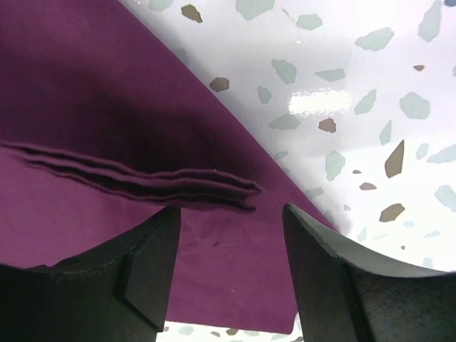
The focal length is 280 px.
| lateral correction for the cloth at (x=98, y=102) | left |
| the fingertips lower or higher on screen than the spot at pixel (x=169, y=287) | higher |
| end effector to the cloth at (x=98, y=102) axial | 4.0 centimeters |
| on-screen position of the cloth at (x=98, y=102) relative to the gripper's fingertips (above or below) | above |
